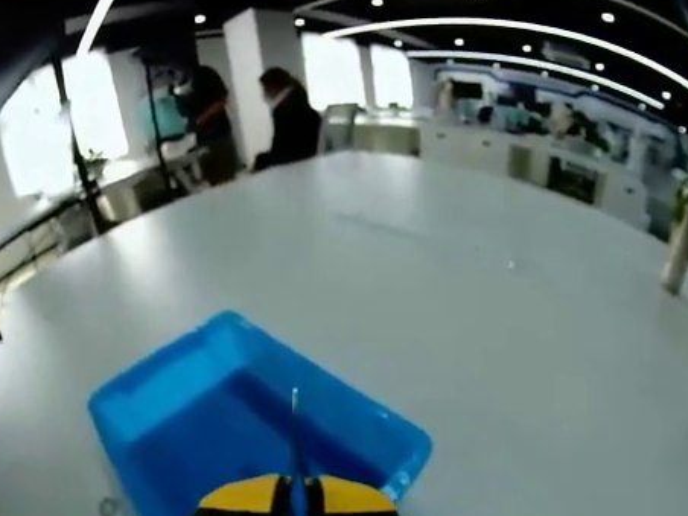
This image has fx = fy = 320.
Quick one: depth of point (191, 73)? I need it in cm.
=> 159.1 cm
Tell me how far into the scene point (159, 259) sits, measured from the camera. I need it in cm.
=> 44.6 cm
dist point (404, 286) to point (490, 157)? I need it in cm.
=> 231.2 cm
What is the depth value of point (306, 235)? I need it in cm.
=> 47.9 cm
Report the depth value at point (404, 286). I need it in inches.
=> 13.7 in
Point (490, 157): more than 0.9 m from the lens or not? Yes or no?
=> yes
